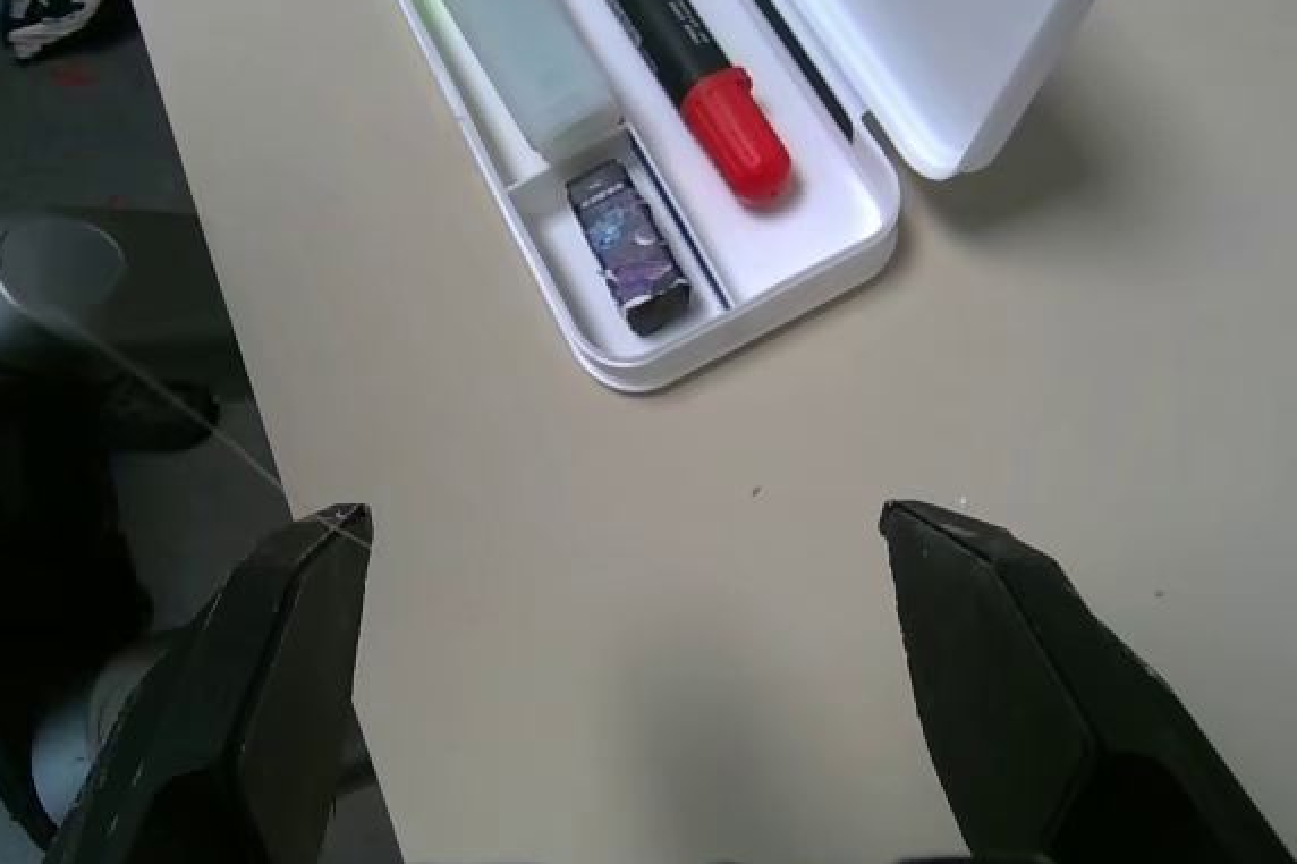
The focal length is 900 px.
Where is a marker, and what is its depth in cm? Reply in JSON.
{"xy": [710, 89], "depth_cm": 22.1}
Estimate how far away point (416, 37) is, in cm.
27.0
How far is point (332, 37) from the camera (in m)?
0.277
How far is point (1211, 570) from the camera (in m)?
0.185
